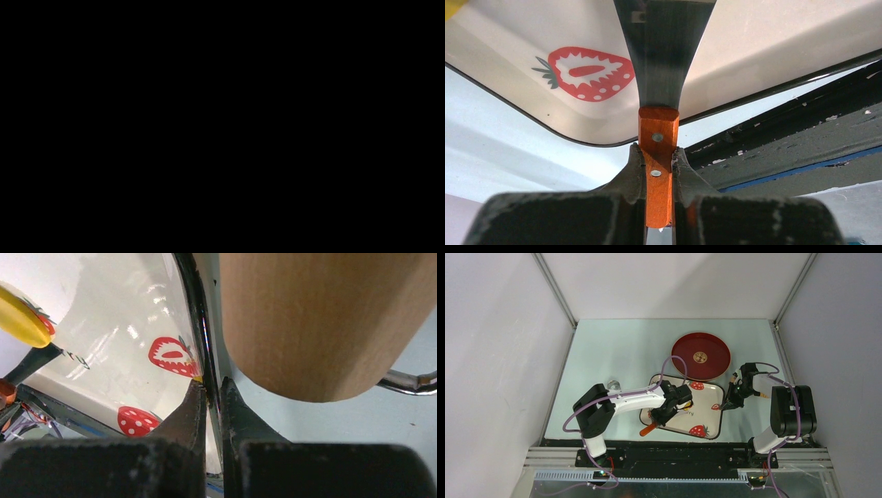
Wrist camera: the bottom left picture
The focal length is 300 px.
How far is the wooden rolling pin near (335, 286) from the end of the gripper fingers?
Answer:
11.4 centimetres
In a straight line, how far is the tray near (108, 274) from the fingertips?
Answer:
7.2 centimetres
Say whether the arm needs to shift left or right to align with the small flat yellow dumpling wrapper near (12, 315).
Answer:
left
